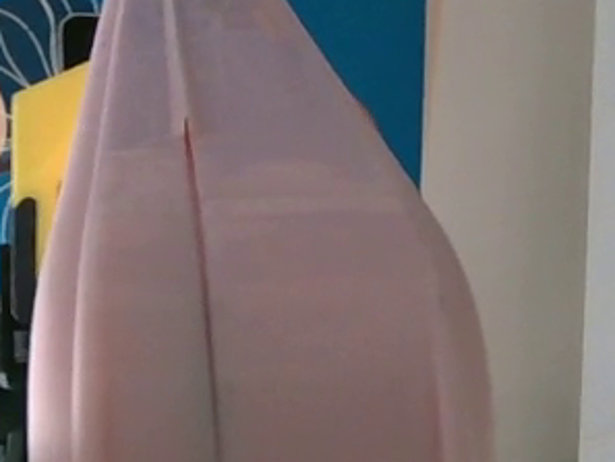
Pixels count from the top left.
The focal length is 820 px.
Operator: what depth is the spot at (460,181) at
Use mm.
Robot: 754 millimetres
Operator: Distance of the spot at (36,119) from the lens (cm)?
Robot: 19.8 centimetres
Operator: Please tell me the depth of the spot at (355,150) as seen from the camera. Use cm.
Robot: 7.1 centimetres
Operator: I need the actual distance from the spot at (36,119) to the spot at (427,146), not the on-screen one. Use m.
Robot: 0.586 metres
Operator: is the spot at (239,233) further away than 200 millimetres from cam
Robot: no
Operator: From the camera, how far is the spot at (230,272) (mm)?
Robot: 60 millimetres
